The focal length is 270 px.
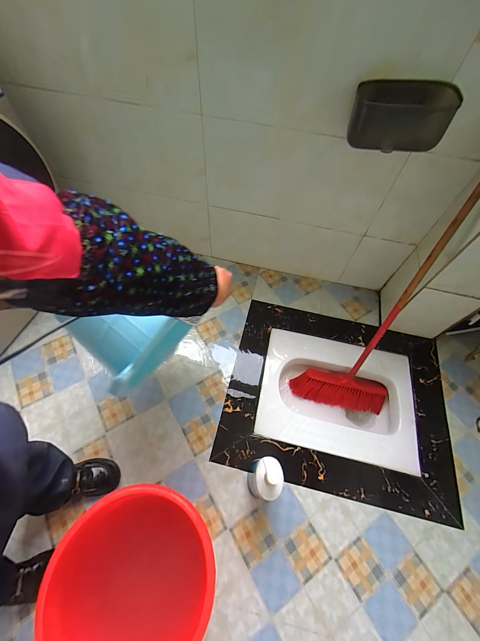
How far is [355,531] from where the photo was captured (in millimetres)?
763

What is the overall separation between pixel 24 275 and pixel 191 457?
799 millimetres

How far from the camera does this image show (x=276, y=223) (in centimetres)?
103.2

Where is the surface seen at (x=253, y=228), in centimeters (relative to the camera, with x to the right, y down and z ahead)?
(5.4, -37.3, 108.1)

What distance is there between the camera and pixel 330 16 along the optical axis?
629 millimetres

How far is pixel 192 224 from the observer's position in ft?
3.734

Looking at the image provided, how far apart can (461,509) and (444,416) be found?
27.5 cm

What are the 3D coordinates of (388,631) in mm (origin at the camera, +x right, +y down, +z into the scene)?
(368, 771, 661)

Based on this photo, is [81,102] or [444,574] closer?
[444,574]

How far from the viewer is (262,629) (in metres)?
0.657

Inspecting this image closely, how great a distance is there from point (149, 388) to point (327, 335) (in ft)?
2.340

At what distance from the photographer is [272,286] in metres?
1.194

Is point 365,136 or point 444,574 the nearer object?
point 365,136

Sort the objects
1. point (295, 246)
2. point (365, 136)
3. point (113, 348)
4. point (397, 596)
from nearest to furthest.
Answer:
point (113, 348), point (365, 136), point (397, 596), point (295, 246)

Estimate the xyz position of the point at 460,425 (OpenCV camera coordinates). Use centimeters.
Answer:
(76.2, 36.1, 91.9)

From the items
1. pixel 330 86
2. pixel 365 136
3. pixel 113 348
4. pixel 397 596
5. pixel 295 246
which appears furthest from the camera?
pixel 295 246

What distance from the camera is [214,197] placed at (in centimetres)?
98.5

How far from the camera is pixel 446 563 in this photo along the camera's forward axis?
74.0 cm

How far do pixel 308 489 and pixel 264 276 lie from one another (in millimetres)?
825

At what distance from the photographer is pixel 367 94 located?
606 mm

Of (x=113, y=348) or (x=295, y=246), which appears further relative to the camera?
(x=295, y=246)

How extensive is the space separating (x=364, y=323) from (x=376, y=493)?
606 mm

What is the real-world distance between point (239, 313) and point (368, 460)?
0.687m
